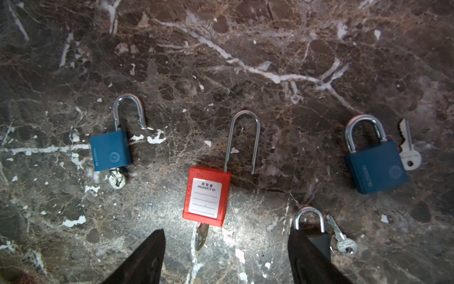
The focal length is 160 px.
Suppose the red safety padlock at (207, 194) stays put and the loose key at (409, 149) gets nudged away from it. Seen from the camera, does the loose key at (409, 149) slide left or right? Right
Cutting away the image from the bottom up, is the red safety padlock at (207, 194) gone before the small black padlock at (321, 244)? No
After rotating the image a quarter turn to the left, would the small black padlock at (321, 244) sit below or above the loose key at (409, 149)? Below
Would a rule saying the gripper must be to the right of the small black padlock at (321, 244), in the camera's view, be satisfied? No
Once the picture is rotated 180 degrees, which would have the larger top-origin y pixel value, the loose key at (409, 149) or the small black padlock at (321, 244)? The loose key
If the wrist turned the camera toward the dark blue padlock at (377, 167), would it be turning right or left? Right
